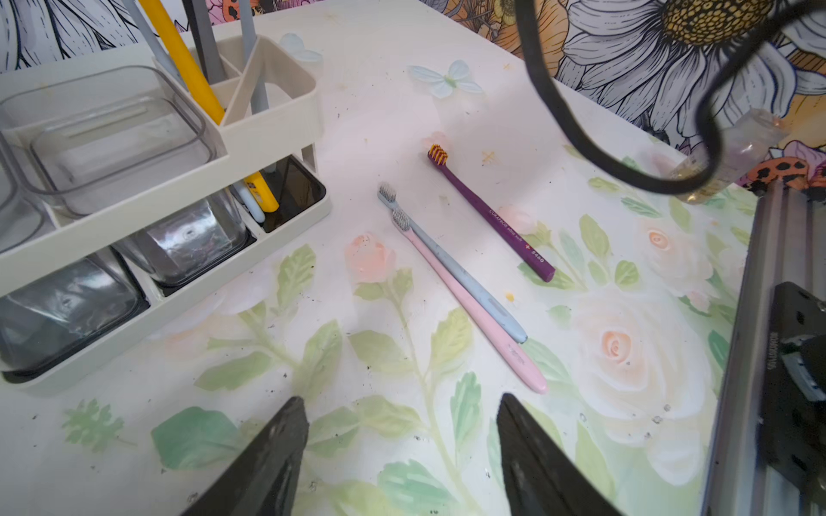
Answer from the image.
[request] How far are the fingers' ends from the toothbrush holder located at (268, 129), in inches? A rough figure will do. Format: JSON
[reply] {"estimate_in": 7}
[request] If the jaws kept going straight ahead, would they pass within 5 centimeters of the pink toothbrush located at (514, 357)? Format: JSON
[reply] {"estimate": false}
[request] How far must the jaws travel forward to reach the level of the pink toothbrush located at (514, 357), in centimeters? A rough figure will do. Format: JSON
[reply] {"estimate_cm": 10}
